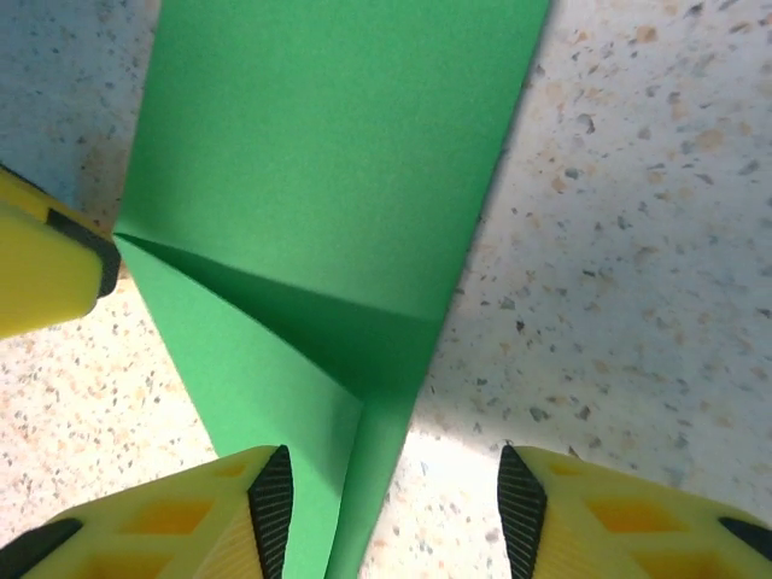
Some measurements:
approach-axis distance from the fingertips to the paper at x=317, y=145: 5.6 centimeters.
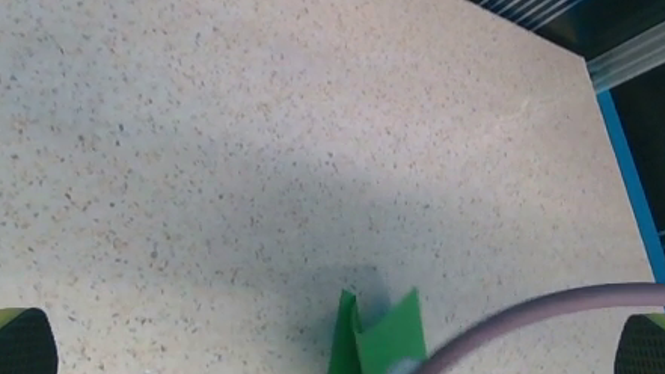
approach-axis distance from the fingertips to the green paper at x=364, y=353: 20.9 centimeters.
